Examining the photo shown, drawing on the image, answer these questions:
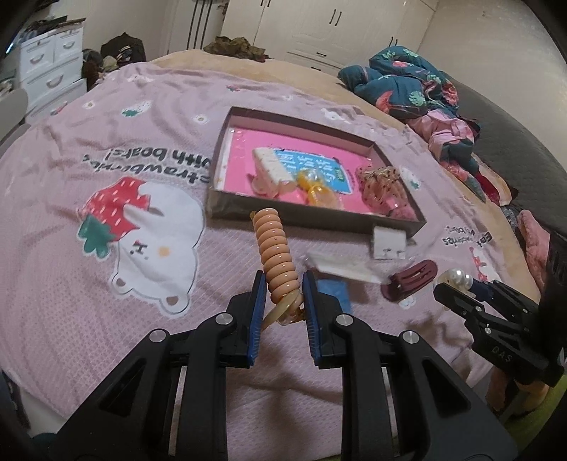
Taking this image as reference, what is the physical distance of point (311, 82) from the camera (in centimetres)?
91.6

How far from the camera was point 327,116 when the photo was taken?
523 mm

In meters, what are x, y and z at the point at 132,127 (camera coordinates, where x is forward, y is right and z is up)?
(0.271, -0.252, 0.164)

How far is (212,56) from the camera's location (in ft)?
2.946

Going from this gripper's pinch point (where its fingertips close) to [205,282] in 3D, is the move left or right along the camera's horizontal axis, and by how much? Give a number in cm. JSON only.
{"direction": "left", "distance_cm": 6.5}

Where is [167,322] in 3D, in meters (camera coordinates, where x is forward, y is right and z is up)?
(0.137, -0.088, -0.073)

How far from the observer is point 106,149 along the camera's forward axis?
0.231 m

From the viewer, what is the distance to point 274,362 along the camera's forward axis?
142mm

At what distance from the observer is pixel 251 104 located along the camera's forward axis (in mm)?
427

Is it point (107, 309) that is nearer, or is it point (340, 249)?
point (107, 309)

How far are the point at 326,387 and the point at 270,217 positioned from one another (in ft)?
0.449

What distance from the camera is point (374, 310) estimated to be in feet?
0.650

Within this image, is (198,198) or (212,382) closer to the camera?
(212,382)

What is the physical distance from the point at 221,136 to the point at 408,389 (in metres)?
0.312

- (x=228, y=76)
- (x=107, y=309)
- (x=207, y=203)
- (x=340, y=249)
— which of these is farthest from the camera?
(x=228, y=76)

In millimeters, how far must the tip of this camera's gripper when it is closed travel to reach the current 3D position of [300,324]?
63

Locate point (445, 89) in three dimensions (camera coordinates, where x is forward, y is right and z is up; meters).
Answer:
(0.901, 1.046, 0.876)

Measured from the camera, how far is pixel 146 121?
289mm

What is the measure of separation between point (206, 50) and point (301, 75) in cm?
66.8

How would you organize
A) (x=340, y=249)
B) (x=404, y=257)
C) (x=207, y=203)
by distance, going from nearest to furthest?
(x=207, y=203) < (x=340, y=249) < (x=404, y=257)

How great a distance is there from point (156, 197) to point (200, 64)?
878 millimetres

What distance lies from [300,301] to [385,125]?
0.789 meters

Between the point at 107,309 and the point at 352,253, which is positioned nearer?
the point at 107,309

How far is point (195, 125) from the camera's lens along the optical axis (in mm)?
316

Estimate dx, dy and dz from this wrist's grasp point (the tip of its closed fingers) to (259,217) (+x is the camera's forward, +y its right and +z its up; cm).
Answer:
(0.6, -1.4, 4.0)

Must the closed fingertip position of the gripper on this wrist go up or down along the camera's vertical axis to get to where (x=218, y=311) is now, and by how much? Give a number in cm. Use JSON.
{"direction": "down", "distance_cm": 3.2}

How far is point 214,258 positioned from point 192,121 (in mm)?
267
